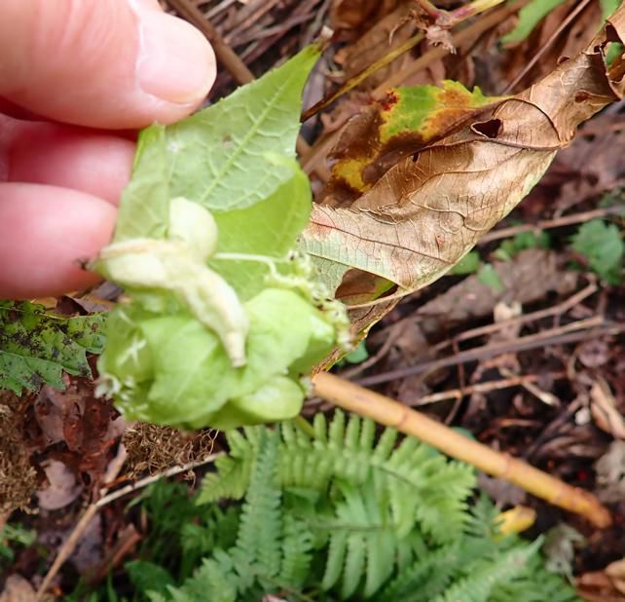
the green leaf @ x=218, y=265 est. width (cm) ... 3.8
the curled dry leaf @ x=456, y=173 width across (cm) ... 3.4
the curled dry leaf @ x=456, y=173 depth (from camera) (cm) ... 21.8
